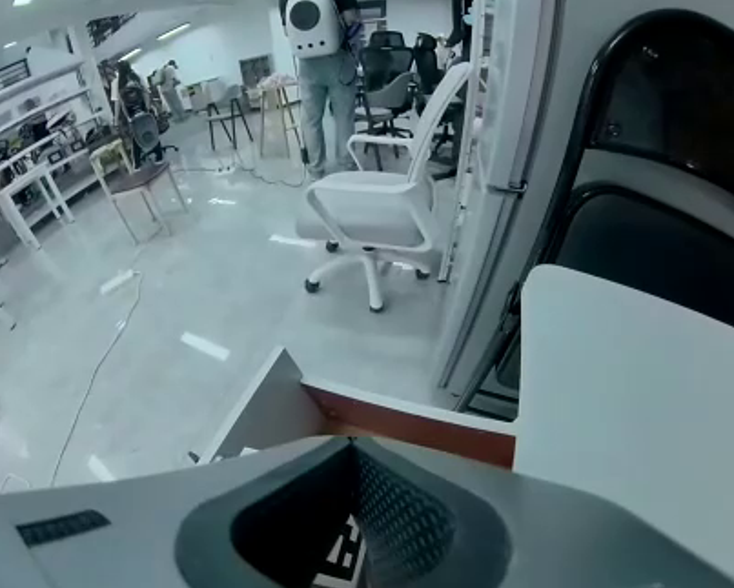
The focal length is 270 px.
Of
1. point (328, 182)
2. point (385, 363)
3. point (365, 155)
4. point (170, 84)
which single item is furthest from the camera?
point (170, 84)

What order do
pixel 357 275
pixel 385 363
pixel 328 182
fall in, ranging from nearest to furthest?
1. pixel 328 182
2. pixel 385 363
3. pixel 357 275

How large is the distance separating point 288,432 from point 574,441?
0.300 metres

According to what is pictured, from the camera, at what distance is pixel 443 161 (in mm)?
2046

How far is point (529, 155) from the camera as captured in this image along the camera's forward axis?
1.058 ft

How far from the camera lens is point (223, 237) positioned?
154.4 centimetres

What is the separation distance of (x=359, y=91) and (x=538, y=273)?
2197mm

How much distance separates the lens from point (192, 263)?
54.81 inches

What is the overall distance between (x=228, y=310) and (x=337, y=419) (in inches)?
38.38

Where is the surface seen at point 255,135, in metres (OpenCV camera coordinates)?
(-1.358, -1.970, 2.995)

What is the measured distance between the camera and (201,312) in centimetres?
114.1

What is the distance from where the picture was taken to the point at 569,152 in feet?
0.871

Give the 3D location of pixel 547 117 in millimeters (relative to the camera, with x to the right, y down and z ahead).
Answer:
(227, -223, 279)

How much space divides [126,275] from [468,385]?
1.896m

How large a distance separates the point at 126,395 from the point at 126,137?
3.526 m

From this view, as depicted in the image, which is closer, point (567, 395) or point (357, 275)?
point (567, 395)

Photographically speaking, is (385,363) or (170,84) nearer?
(385,363)

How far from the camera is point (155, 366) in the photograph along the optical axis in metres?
0.948

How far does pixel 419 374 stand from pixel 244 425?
73.0 centimetres

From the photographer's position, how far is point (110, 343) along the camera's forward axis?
102.4 cm

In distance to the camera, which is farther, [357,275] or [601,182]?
[357,275]

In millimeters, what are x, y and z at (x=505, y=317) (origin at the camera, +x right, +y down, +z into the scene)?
(231, 39, 431)

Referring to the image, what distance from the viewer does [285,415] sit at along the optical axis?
11.68 inches
